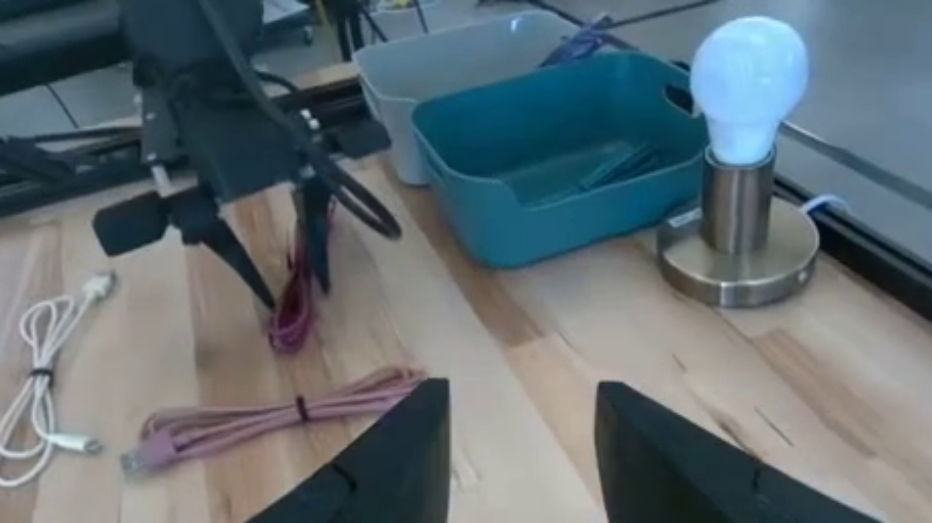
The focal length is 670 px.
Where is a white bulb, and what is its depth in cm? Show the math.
Position in the image: (753, 56)
Opposite edges: (696, 61), (787, 111)
Apparent span = √((787 - 696)² + (111 - 61)²) = 104 px
Actual span ≈ 5.4 cm
Distance = focal length × actual span / apparent span = 670 × 5.4 / 104 = 34.8 cm
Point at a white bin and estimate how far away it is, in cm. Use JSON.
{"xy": [415, 68], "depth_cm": 62.1}
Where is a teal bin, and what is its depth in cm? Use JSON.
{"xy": [563, 148], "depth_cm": 55.0}
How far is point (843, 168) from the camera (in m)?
2.121
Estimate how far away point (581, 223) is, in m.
0.440
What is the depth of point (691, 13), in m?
3.348
